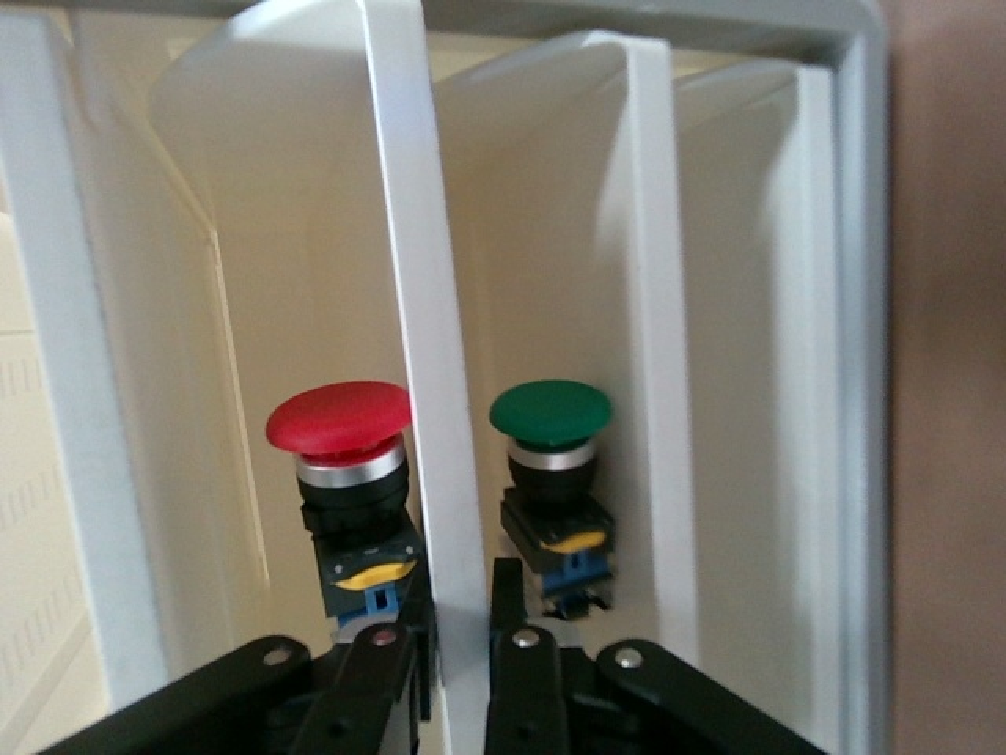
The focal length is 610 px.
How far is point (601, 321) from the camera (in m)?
0.187
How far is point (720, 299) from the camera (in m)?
0.232
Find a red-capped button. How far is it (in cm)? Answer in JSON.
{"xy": [334, 420], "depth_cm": 16.4}
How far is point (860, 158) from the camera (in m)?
0.185
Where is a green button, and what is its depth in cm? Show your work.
Location: (550, 416)
Edges: (489, 415), (610, 415)
Size in the image = 610 - 489 = 121 px
Real size ≈ 3.8 cm
Distance from the camera = focal length × real size / size in the image = 610 × 3.8 / 121 = 19.2 cm
